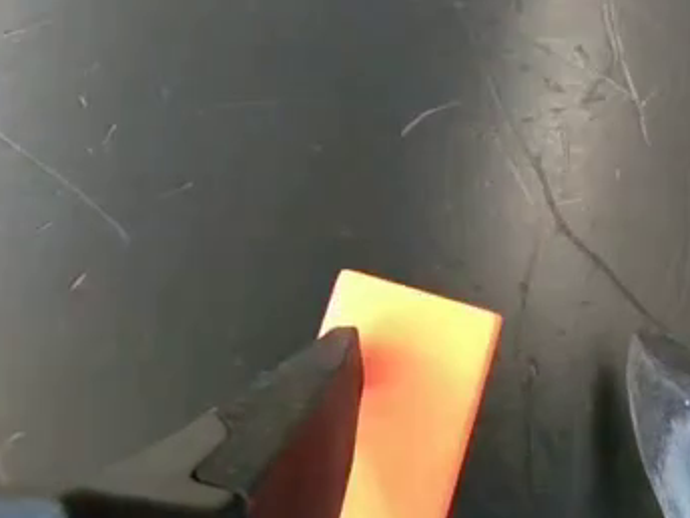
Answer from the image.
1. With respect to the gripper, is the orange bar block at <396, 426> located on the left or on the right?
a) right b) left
b) left
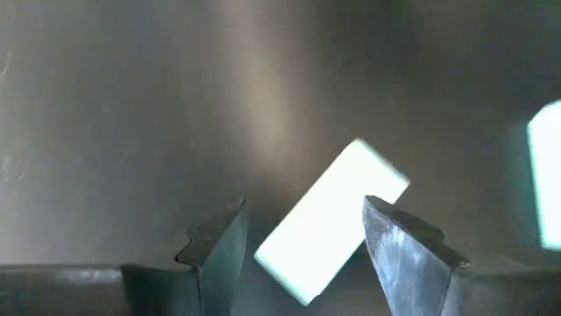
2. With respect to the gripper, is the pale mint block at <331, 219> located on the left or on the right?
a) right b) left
a) right
